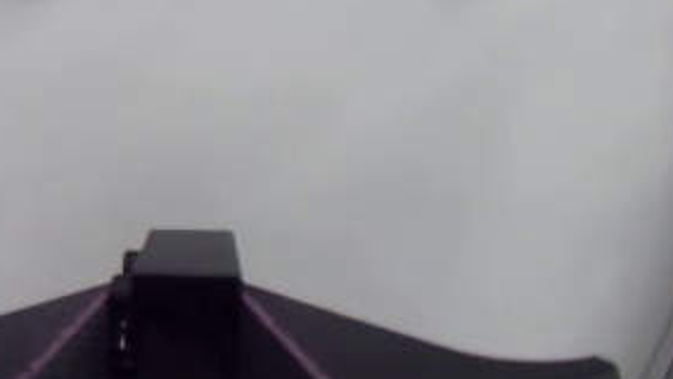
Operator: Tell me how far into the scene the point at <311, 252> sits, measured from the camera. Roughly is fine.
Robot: Somewhere near 19 cm.
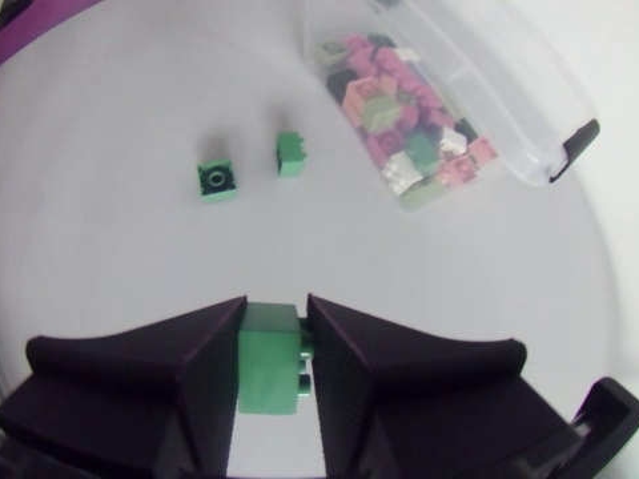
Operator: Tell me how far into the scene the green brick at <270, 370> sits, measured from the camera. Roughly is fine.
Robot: Somewhere near 9 cm.
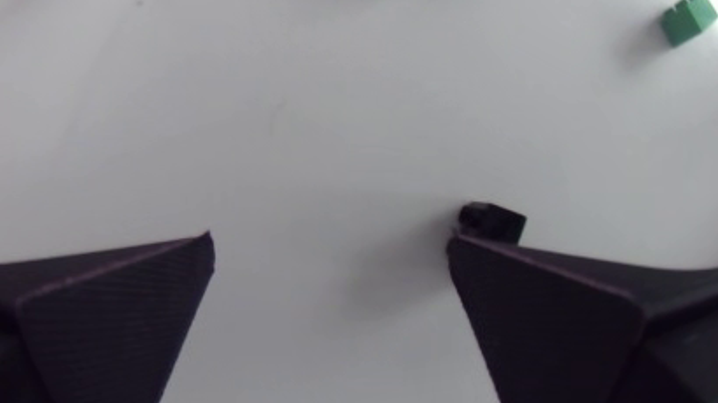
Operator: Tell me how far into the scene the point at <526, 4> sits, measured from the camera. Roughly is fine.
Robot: Somewhere near 19 cm.
